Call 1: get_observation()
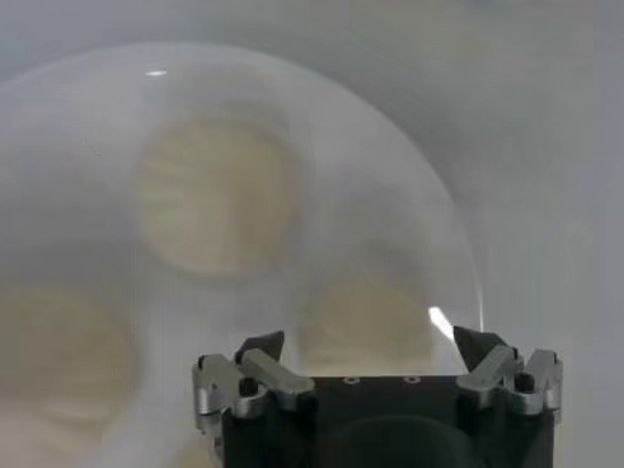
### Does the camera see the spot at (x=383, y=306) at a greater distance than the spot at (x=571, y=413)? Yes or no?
no

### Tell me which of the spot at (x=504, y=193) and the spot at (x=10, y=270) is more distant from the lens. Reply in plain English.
The spot at (x=504, y=193), by depth.

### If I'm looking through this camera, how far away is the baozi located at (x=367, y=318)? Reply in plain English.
The camera is 24.9 centimeters from the baozi located at (x=367, y=318).

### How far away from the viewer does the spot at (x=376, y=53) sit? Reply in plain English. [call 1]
Close to 26.0 centimeters.

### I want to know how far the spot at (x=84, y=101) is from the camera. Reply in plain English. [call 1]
I'd estimate 20.5 centimeters.

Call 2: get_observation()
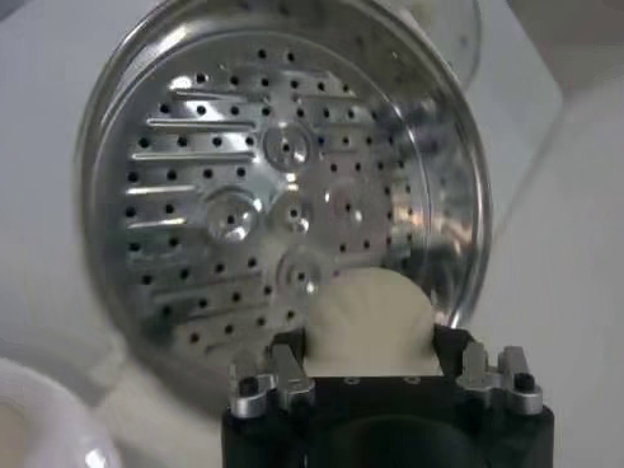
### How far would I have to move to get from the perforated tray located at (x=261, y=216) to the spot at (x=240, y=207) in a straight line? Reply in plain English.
I'd say 1.7 centimeters.

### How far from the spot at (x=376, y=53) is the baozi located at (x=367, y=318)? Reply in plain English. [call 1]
It's about 16.4 centimeters.

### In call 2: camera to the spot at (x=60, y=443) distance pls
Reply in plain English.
About 38.1 centimeters from the camera.

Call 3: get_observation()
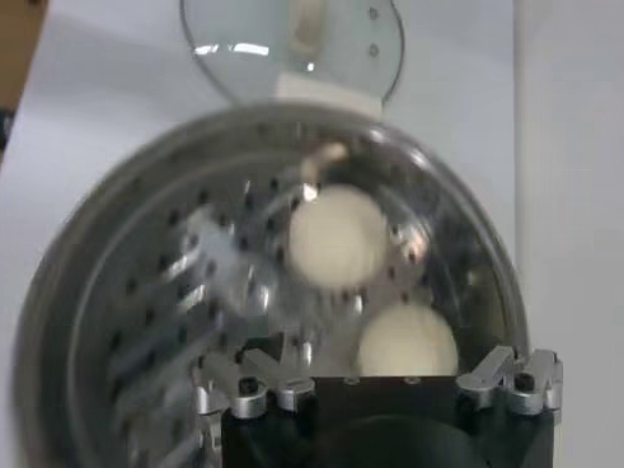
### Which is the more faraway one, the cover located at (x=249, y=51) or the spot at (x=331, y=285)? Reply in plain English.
The cover located at (x=249, y=51) sits farther back.

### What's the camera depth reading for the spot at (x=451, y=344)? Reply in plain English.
29.6 centimeters, roughly.

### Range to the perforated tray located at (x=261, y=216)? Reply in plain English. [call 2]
I'd say 32.8 centimeters.

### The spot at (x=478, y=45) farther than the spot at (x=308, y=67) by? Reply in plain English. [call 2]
by 28.9 centimeters

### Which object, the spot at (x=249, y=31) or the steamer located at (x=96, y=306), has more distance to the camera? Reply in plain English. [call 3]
I'd go with the spot at (x=249, y=31).

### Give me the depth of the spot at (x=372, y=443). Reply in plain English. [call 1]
Its depth is about 12.5 centimeters.

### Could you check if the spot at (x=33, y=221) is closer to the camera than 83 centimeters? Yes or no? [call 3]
yes

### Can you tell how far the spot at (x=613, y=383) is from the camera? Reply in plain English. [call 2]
It's 39.4 centimeters away.

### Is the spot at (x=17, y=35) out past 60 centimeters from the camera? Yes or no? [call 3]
yes

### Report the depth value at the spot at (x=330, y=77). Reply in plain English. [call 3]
Depth: 52.6 centimeters.

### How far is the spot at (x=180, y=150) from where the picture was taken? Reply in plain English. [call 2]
Somewhere near 30.5 centimeters.

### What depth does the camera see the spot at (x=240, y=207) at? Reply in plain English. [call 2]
Roughly 32.3 centimeters from the viewpoint.

